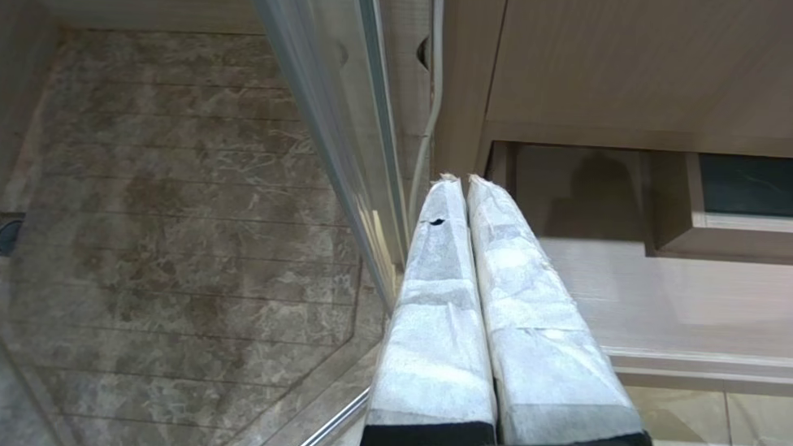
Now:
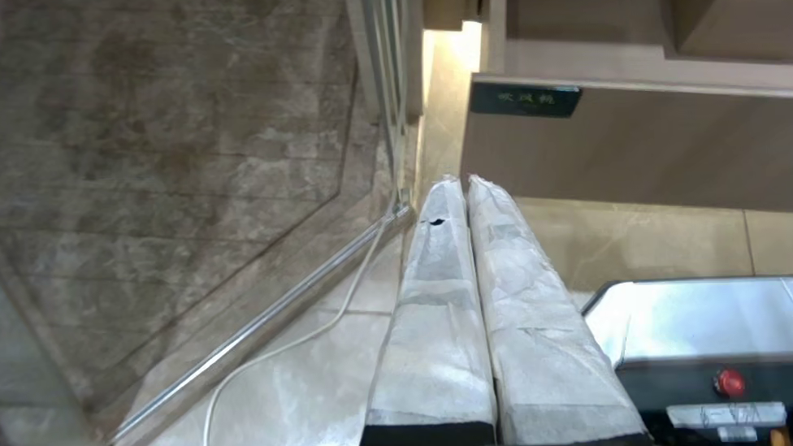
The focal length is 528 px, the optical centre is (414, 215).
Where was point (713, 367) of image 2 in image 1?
out of view
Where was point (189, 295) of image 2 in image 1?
[219, 437]
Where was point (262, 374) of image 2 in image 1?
out of view
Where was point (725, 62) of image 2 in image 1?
[698, 257]
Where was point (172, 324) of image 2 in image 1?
out of view
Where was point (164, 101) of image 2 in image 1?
[192, 241]
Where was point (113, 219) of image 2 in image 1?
[148, 361]
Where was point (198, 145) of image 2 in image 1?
[223, 288]
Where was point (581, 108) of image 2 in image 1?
hidden
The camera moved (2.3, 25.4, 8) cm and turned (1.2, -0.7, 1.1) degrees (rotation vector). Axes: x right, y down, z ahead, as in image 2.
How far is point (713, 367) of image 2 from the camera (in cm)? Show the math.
In image 1: out of view, so can't triangulate
Estimated depth ≈ 50.2 cm
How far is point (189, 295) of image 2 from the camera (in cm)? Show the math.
In image 1: (219, 437)
Lens distortion: small
Corrected for the turn = (219, 437) rotated by (-1.2, 0.7, -1.1) degrees = (229, 453)
Disparity in y = 453 - 295 = 158 px
Pixels from centre = 453 - 215 = 238 px
Depth = (focal length * move down - pixels from centre * move ahead) / disparity = (528 * 25.4 - 238 * 8) / 158 = (13411.2 - 1904) / 158 = 11507.2 / 158 = 72.8 cm
